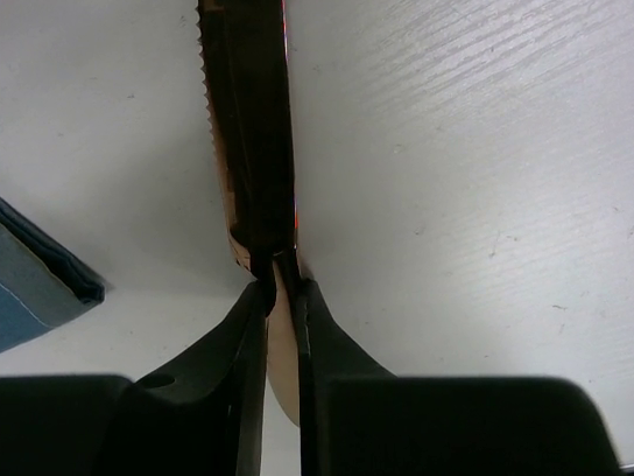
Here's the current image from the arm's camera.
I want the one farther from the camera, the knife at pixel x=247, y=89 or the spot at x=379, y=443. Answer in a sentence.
The knife at pixel x=247, y=89 is the farther one.
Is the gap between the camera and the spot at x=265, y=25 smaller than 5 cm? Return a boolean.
False
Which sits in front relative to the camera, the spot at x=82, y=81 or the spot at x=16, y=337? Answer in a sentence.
I'd say the spot at x=82, y=81.
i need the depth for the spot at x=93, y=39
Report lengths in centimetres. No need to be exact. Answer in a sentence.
The depth is 10 cm.
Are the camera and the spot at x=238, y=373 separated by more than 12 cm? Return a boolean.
False
